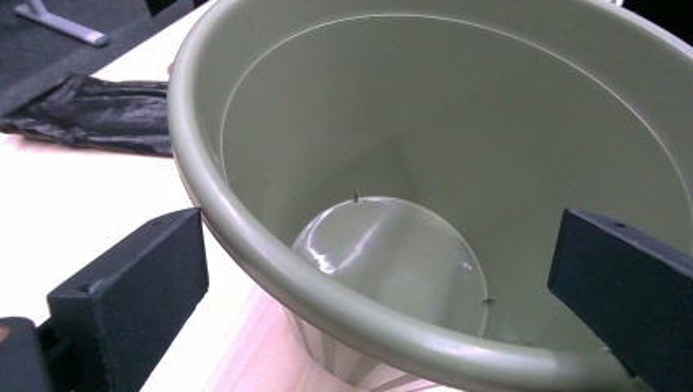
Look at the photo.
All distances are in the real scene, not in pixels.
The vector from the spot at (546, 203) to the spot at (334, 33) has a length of 15.6cm.
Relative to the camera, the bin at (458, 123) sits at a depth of 22.6cm.
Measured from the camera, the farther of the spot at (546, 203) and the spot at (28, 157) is the spot at (28, 157).
